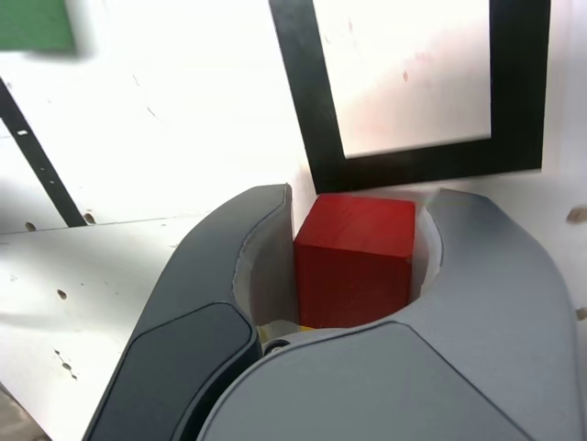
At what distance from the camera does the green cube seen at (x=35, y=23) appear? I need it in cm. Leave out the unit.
16.0

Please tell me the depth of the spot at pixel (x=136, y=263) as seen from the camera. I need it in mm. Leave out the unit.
253

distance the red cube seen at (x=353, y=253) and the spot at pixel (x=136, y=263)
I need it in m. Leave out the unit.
0.186

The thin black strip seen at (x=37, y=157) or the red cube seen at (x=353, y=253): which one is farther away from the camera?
thin black strip

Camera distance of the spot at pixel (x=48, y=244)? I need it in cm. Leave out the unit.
27.4

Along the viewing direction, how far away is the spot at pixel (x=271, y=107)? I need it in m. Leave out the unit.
0.167

